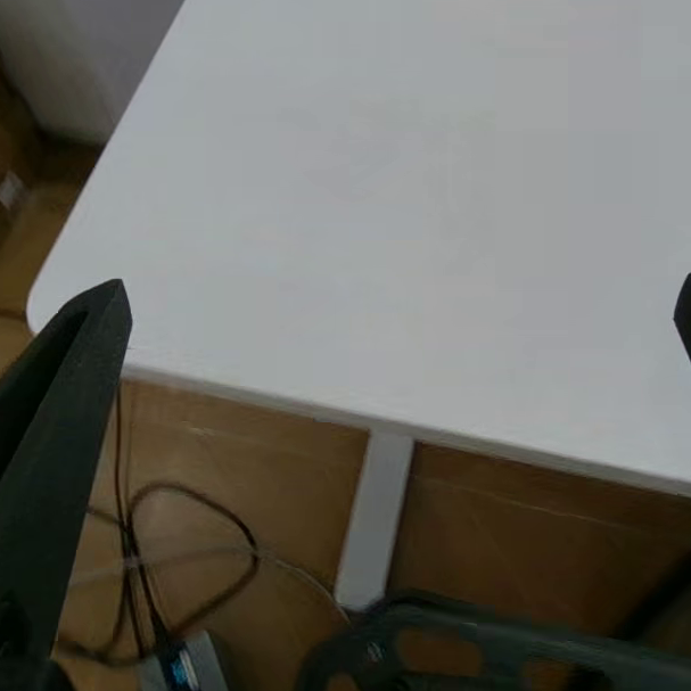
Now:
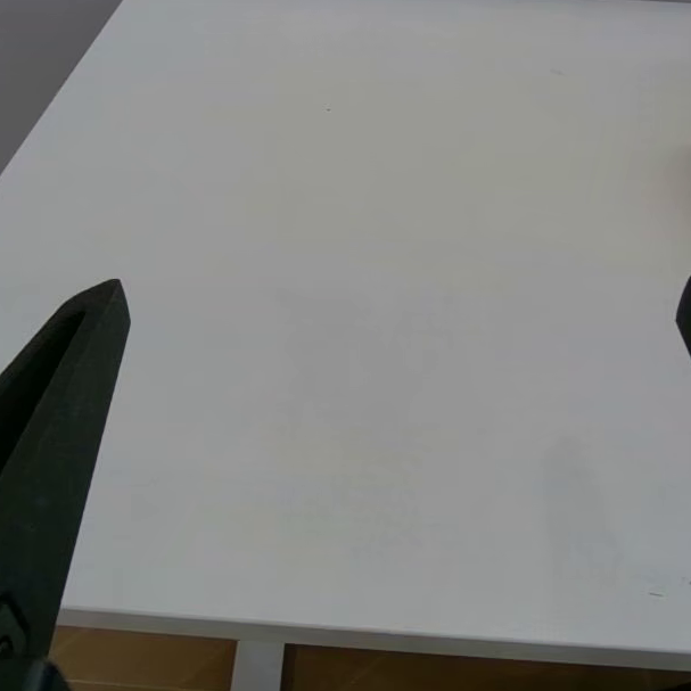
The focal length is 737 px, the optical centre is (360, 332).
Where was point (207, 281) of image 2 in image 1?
[386, 112]
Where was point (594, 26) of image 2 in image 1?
out of view
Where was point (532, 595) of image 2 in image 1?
[662, 446]
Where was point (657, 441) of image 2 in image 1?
out of view
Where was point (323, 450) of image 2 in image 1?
[485, 290]
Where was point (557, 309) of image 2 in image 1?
out of view
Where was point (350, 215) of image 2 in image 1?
[533, 48]
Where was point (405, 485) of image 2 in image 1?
[558, 331]
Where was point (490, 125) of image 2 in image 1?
out of view
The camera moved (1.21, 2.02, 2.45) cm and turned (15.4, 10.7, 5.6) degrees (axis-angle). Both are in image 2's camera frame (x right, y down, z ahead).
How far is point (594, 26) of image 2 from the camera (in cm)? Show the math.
Same point in image 1: out of view, so can't triangulate
Estimated depth ≈ 64.8 cm
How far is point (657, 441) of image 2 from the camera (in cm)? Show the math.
Same point in image 1: out of view, so can't triangulate
Estimated depth ≈ 34.0 cm
